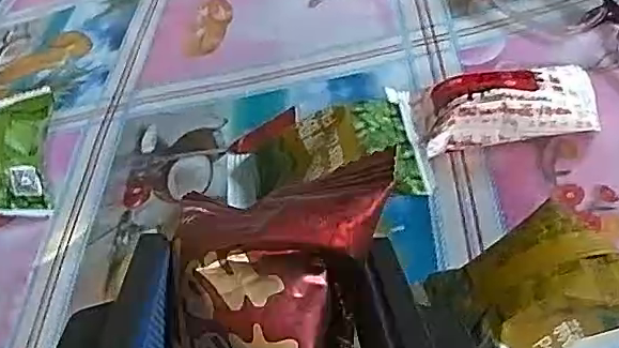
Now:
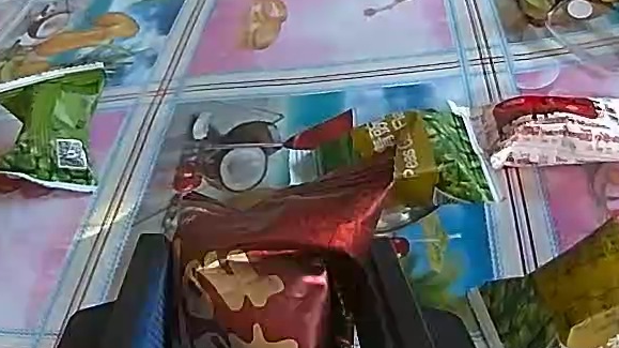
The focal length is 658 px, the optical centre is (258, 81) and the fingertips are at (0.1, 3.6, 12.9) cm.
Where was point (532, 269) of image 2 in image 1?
[470, 259]
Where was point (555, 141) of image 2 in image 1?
[495, 120]
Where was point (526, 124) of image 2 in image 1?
[462, 105]
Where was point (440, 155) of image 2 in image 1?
[368, 149]
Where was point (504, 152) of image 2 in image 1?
[442, 137]
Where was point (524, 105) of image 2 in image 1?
[461, 85]
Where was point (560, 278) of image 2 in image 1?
[493, 269]
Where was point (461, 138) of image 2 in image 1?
[395, 127]
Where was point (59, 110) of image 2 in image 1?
[10, 139]
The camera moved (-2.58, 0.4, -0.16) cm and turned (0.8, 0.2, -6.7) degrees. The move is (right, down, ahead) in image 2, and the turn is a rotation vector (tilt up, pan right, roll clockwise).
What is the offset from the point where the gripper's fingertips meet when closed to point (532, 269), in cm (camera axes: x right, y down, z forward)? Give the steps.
In image 1: (470, 259)
Lens distortion: too large to triangulate
Estimated depth ~ 18.2 cm
Right of the camera ~ 8.3 cm
Down from the camera ~ 5.7 cm
Offset = (right, down, depth) - fingertips = (8.3, 5.7, 18.2) - (0.1, 3.6, 12.9) = (8.2, 2.1, 5.3) cm
Between the fingers? no
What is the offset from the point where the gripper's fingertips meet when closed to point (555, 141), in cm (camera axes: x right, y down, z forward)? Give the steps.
In image 1: (495, 120)
Lens distortion: too large to triangulate
Estimated depth ~ 20.4 cm
Right of the camera ~ 10.0 cm
Down from the camera ~ 2.0 cm
Offset = (right, down, depth) - fingertips = (10.0, 2.0, 20.4) - (0.1, 3.6, 12.9) = (9.9, -1.6, 7.5) cm
Between the fingers? no
